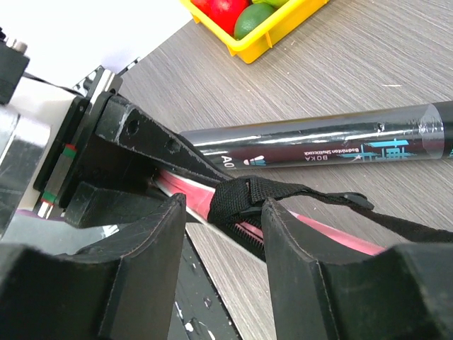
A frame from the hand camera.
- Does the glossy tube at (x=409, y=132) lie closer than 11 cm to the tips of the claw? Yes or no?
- No
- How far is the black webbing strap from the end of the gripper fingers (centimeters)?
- 1.1 cm
